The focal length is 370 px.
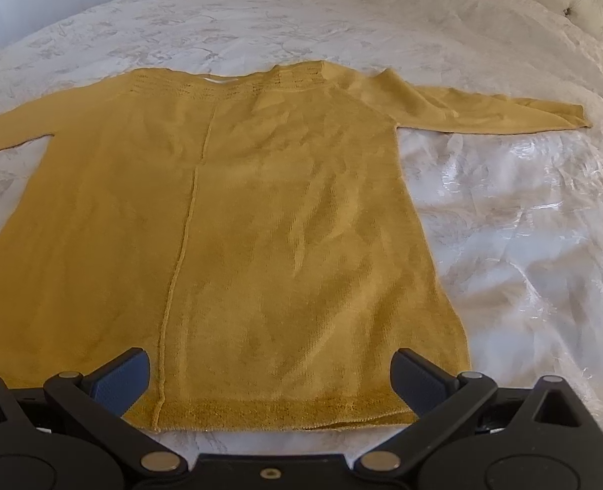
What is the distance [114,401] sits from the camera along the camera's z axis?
9.2cm

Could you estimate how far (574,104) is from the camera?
1.629ft

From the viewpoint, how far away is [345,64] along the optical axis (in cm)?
51.4

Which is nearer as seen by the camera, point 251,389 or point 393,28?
point 251,389

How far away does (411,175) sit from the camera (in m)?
0.34

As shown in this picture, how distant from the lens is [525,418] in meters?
0.06

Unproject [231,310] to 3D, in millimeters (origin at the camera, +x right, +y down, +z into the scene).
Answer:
(-43, 40, 227)

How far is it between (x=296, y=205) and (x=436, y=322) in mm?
138

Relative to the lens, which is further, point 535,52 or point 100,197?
point 535,52

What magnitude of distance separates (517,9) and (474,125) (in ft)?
2.27

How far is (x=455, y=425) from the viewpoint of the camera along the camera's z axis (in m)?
0.07

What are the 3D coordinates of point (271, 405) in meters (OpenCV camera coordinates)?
(-0.016, 0.086, 0.189)

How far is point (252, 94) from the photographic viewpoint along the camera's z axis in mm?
421

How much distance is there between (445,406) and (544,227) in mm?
307

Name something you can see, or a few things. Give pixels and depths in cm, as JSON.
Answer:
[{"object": "white floral bedspread", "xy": [542, 249], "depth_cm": 28.3}]

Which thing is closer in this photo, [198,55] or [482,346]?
[482,346]

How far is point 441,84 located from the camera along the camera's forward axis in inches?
19.69

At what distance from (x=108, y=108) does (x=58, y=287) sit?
0.901 feet
